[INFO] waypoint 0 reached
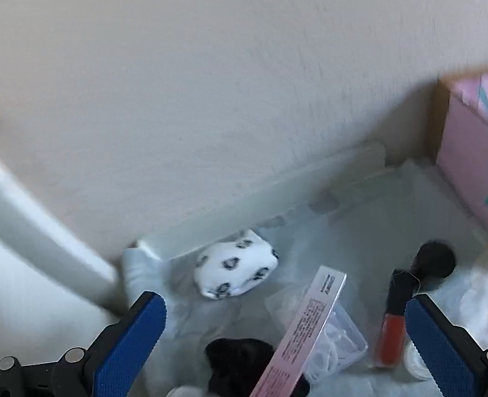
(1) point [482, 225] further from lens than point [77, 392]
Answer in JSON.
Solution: {"estimate": true}
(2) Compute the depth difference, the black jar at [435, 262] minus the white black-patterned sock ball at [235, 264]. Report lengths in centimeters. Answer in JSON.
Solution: {"estimate_cm": -7.6}
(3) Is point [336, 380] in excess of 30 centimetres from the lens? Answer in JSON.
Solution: {"estimate": false}
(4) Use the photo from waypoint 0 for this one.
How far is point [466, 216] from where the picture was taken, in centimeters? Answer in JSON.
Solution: {"estimate_cm": 24.3}
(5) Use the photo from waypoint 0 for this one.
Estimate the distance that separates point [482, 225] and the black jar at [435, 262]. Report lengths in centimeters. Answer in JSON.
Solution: {"estimate_cm": 10.0}
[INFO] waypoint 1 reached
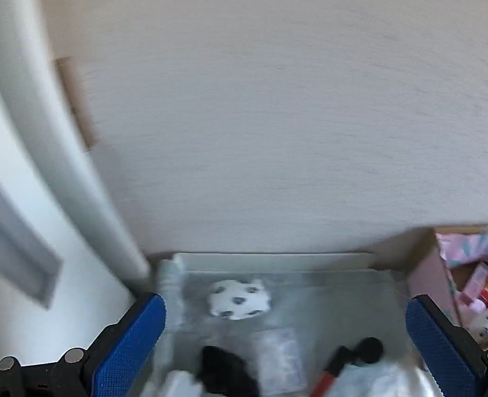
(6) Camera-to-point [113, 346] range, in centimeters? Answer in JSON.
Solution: {"estimate_cm": 7.2}
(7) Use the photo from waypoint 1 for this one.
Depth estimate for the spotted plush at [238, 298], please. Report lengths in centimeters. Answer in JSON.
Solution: {"estimate_cm": 36.8}
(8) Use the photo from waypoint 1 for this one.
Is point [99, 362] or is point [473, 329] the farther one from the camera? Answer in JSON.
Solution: {"estimate": "point [473, 329]"}
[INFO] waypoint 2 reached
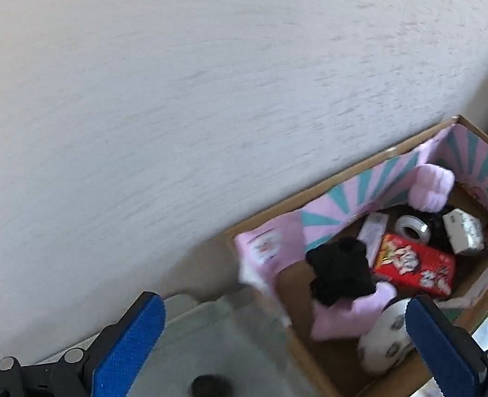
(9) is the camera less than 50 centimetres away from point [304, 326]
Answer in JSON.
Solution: {"estimate": true}
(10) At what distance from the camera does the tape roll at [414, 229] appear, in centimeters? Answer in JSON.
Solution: {"estimate_cm": 26.9}
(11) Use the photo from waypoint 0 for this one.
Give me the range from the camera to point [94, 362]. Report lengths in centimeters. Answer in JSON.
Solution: {"estimate_cm": 6.5}
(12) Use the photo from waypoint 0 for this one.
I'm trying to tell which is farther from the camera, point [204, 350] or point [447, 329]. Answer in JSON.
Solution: {"estimate": "point [204, 350]"}
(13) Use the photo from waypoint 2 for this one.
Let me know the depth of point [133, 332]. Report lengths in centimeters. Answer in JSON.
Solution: {"estimate_cm": 7.8}
